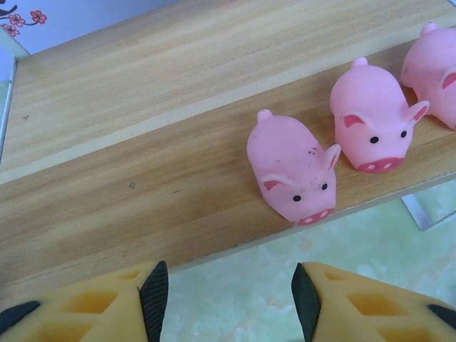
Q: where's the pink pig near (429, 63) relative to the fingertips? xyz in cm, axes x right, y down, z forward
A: 8.7, -7.6, 2.5
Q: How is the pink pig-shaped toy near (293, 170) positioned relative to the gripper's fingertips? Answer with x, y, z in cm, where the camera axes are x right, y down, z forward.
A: 2.3, -3.0, 0.8
